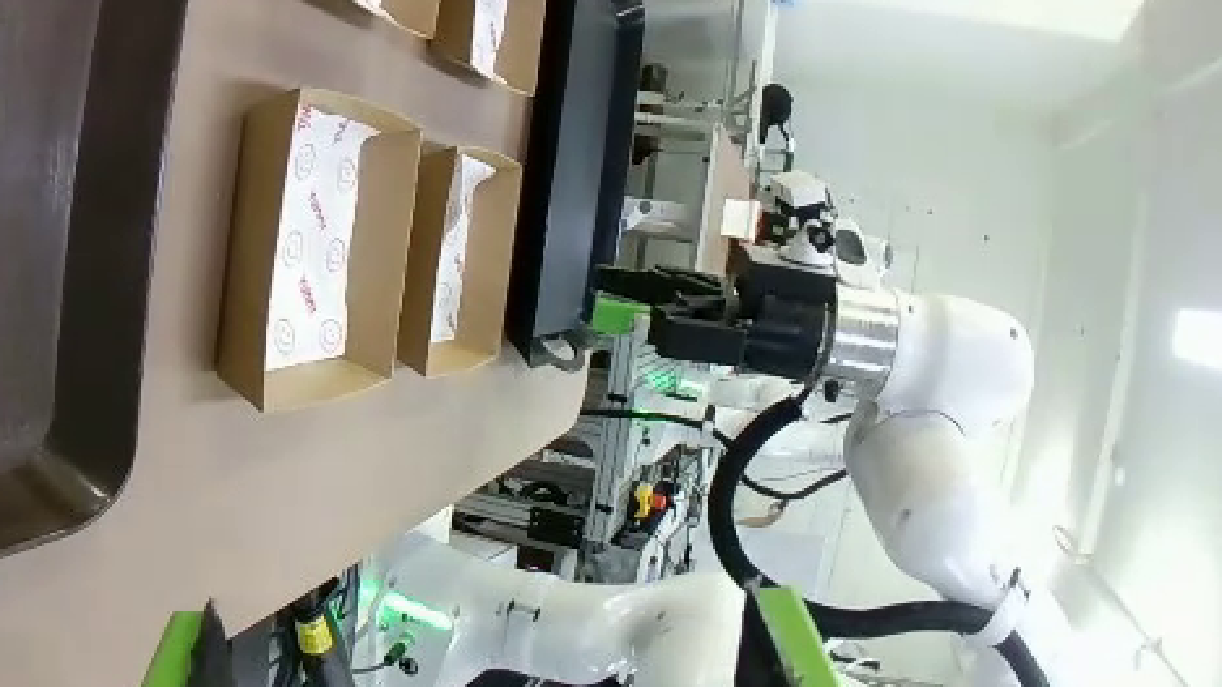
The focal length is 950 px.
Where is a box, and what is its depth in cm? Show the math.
Location: (387, 178)
Opposite edges: (299, 405), (336, 94)
Size in the image = √((336 − 299)² + (405 − 94)²) = 313 px
Real size ≈ 15.6 cm
Depth = focal length × real size / size in the image = 950 × 15.6 / 313 = 47.3 cm
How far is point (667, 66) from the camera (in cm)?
409.3
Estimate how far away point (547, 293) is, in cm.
87.1
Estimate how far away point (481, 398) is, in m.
0.756
